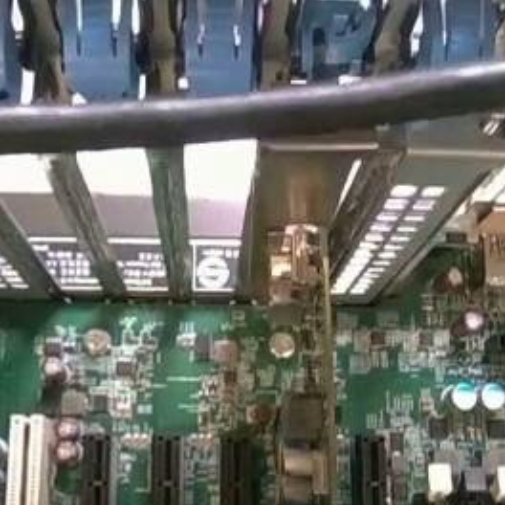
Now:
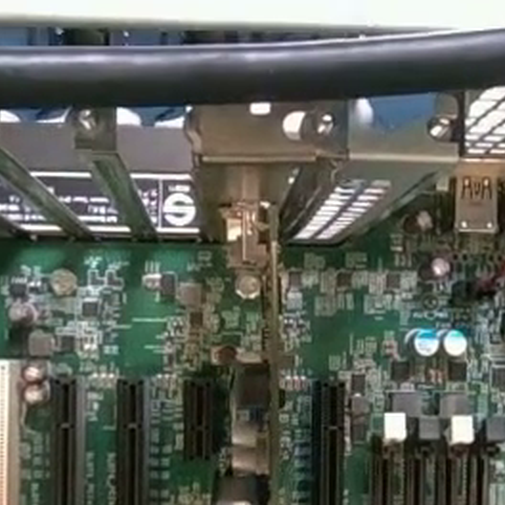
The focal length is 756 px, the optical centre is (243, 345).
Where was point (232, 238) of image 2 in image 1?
[276, 274]
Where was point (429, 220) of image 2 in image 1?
[459, 277]
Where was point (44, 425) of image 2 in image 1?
[74, 488]
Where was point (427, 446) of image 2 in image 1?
[474, 500]
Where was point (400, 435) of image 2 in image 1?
[446, 488]
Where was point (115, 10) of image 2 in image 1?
out of view
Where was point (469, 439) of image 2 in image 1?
out of view
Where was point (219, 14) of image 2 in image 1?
out of view
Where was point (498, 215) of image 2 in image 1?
out of view
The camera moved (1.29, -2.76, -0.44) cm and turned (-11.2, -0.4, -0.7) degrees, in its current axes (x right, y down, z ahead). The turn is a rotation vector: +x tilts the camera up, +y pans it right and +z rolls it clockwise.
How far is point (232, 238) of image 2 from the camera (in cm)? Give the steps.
Same point in image 1: (276, 274)
Lens distortion: small
Corrected for the turn = (276, 274) rotated by (11.2, 0.4, 0.7) degrees = (285, 121)
Disparity in y = 121 − 238 = -117 px
Pixels from centre = 121 − 345 = -224 px
Depth = (focal length × move down − pixels from centre × move ahead) / disparity = (756 × (-2.76) − (-224) × (-0.44)) / (-117) = (-2086.56 − 98.56) / (-117) = -2185.12 / (-117) = 18.7 cm
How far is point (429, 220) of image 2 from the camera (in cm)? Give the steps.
Same point in image 1: (459, 277)
Lens distortion: small
Corrected for the turn = (459, 277) rotated by (11.2, 0.4, 0.7) degrees = (475, 126)
Disparity in y = 126 − 220 = -94 px
Pixels from centre = 126 − 345 = -219 px
Depth = (focal length × move down − pixels from centre × move ahead) / disparity = (756 × (-2.76) − (-219) × (-0.44)) / (-94) = (-2086.56 − 96.36) / (-94) = -2182.92 / (-94) = 23.2 cm
